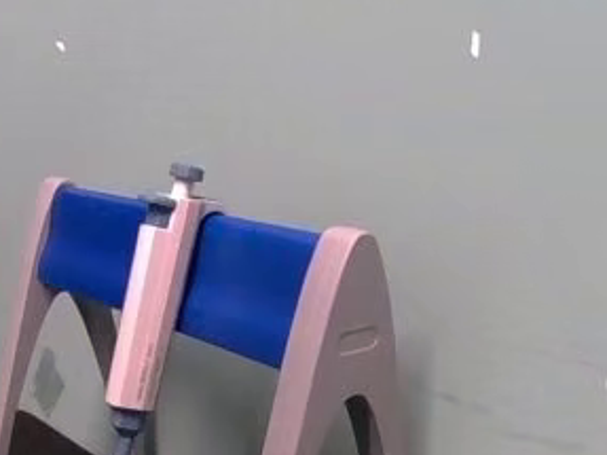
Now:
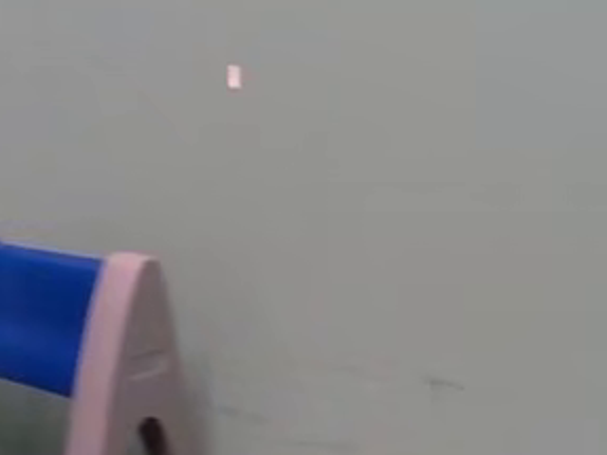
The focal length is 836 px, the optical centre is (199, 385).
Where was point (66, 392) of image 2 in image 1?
[276, 364]
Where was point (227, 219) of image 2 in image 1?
[458, 196]
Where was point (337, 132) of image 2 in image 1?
[585, 101]
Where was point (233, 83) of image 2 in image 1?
[472, 51]
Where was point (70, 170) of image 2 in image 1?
[304, 145]
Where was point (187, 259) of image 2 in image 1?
[414, 237]
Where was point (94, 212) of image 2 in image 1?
[324, 188]
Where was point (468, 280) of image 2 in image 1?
out of view
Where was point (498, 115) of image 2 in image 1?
out of view
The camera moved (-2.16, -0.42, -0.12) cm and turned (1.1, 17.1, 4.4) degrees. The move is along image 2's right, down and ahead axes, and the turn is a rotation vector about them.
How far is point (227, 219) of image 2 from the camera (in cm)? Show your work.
Same point in image 1: (458, 196)
Lens distortion: small
Corrected for the turn = (458, 196) rotated by (-1.1, -17.1, -4.4) degrees = (187, 211)
Disparity in x = 187 − 227 = -40 px
Pixels from centre = 187 − 199 = -12 px
Depth = (focal length × move right − pixels from centre × move ahead) ÷ disparity = (836 × (-2.16) − (-12) × (-0.12)) ÷ (-40) = (-1805.76 − 1.44) ÷ (-40) = -1807.2 ÷ (-40) = 45.2 cm
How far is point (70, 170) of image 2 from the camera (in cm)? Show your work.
Same point in image 1: (304, 145)
Lens distortion: small
Corrected for the turn = (304, 145) rotated by (-1.1, -17.1, -4.4) degrees = (34, 162)
Disparity in x = 34 − 70 = -36 px
Pixels from centre = 34 − 199 = -165 px
Depth = (focal length × move right − pixels from centre × move ahead) ÷ disparity = (836 × (-2.16) − (-165) × (-0.12)) ÷ (-36) = (-1805.76 − 19.8) ÷ (-36) = -1825.56 ÷ (-36) = 50.7 cm
